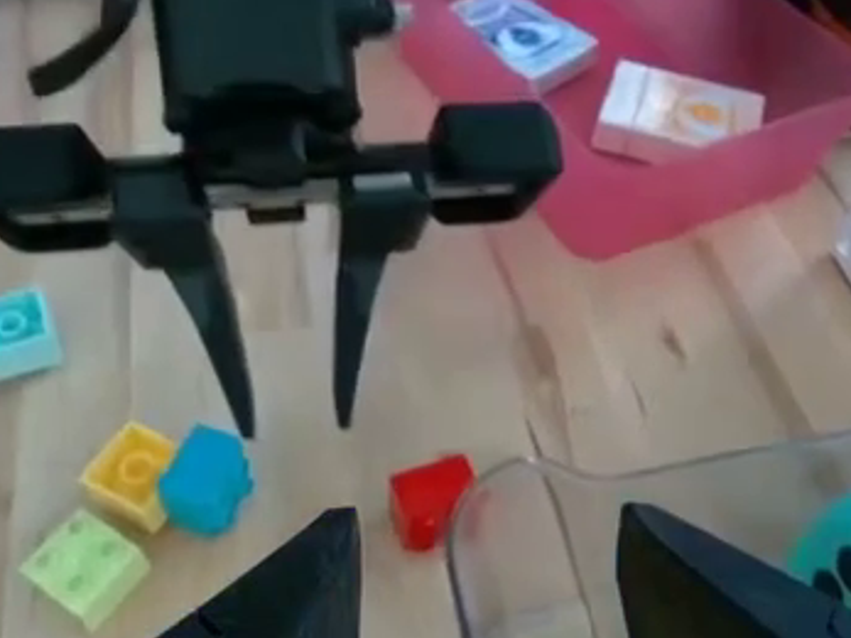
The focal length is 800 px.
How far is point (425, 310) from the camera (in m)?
0.397
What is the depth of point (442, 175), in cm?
26.5
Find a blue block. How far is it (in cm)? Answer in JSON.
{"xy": [209, 477], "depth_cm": 30.4}
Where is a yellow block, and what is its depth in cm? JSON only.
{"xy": [128, 472], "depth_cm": 31.5}
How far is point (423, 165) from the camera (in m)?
0.264
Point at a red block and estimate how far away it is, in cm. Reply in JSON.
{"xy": [430, 499], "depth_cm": 30.4}
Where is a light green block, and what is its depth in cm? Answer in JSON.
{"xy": [87, 568], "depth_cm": 29.2}
